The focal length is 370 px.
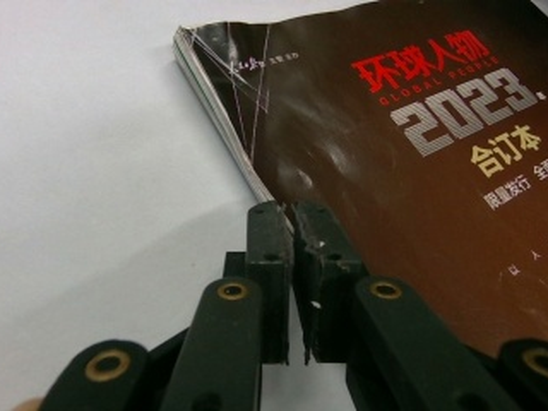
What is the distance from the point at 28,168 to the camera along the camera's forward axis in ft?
0.355

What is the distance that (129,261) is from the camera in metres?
0.104

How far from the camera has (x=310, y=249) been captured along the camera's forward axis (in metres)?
0.079

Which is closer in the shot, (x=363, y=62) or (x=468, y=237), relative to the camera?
(x=468, y=237)

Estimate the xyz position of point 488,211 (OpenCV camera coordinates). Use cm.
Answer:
(7.7, 0.2, 13.6)

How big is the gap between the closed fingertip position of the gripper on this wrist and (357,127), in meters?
0.048

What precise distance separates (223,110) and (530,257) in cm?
11.4

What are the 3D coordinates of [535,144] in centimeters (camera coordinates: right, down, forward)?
(11.6, -2.7, 16.9)

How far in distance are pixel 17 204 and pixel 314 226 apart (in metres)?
0.085

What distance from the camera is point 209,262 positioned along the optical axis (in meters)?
0.110

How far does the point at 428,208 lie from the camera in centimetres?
12.5

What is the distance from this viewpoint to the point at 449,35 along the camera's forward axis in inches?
7.30

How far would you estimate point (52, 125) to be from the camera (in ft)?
0.382

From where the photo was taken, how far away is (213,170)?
0.397 feet

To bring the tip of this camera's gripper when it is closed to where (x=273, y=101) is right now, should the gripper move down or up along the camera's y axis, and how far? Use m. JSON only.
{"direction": "up", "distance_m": 0.042}

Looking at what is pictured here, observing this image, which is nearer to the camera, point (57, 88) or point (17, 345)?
point (17, 345)

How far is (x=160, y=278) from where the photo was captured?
10.4 centimetres

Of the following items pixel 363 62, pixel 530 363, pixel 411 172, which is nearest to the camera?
pixel 530 363

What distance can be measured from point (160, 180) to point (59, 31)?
2.89 inches

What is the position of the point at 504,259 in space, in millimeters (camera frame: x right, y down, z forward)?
(76, 18, 125)

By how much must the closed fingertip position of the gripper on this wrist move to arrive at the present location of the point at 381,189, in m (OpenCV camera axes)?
(0.030, -0.013, 0.008)

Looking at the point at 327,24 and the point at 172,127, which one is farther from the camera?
the point at 327,24

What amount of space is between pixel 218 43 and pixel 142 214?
0.214 feet

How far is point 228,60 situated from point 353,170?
56 mm

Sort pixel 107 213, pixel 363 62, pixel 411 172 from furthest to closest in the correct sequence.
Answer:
pixel 363 62
pixel 411 172
pixel 107 213

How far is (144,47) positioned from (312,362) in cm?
12.6

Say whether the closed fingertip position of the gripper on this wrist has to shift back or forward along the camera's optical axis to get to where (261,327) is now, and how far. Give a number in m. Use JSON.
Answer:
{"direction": "back", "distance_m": 0.055}
